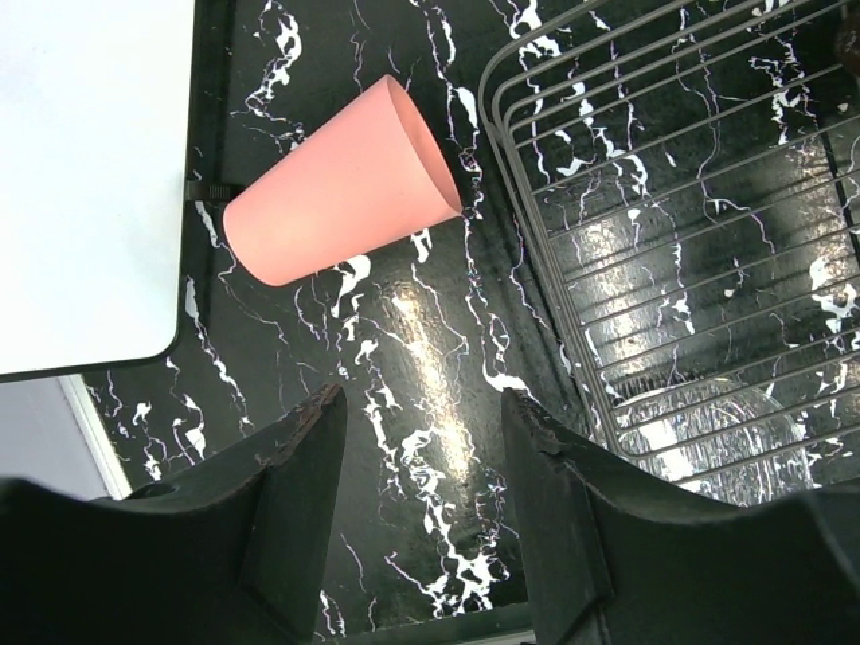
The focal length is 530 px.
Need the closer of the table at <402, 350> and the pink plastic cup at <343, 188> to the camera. pink plastic cup
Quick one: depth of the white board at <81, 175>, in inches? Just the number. 11.8
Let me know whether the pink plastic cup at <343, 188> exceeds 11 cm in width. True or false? false
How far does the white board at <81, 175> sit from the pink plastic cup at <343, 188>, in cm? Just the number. 15.6
